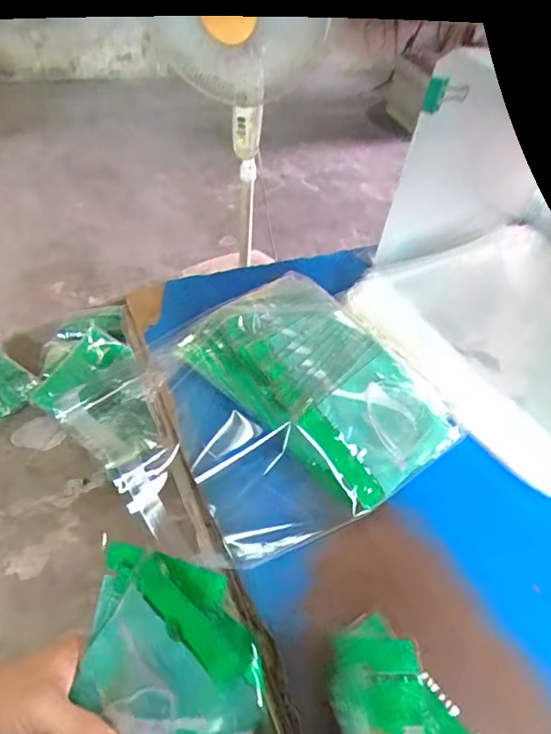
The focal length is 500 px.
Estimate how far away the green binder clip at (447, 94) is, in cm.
51.4
